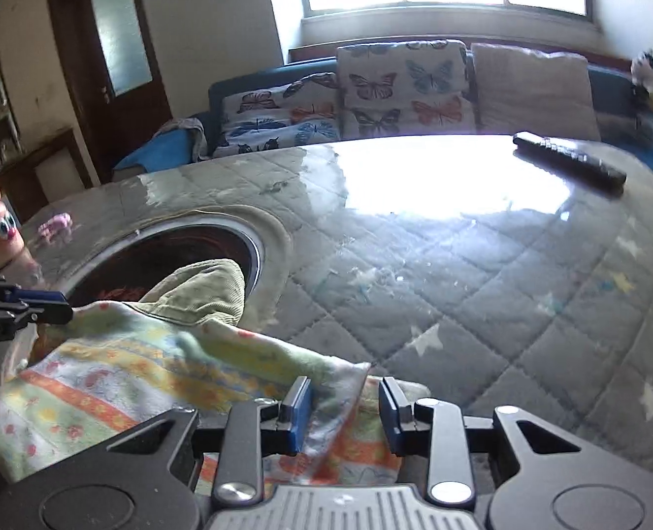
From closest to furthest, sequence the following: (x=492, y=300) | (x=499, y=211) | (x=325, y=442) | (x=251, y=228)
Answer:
1. (x=325, y=442)
2. (x=492, y=300)
3. (x=499, y=211)
4. (x=251, y=228)

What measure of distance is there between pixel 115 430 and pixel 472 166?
0.43 meters

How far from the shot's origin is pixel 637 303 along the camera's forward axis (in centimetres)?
19.0

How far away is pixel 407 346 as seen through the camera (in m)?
0.20

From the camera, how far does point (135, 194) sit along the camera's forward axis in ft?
1.79

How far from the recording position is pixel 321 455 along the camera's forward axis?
13.0cm

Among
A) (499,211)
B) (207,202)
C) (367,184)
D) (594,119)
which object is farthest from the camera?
(594,119)

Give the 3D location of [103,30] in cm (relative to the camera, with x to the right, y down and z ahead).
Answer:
(-171.6, -184.2, 199.0)

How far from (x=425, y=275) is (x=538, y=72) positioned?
1.67 meters

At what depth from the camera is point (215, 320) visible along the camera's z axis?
0.21 meters

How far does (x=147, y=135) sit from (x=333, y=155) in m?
2.44

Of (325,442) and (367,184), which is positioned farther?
(367,184)

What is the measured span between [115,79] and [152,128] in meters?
0.61

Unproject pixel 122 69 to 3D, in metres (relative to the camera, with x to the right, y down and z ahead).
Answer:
(-1.564, -1.536, 2.203)

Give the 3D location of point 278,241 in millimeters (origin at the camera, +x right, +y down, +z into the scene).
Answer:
(-43, -21, 327)

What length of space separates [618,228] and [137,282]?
467mm

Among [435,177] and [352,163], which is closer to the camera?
[435,177]

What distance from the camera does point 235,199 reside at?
42.5 cm

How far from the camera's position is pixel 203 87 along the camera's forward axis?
1926mm

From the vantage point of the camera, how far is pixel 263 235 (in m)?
0.34

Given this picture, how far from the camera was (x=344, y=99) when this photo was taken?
163.2 centimetres

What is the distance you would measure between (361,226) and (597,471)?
0.938 feet
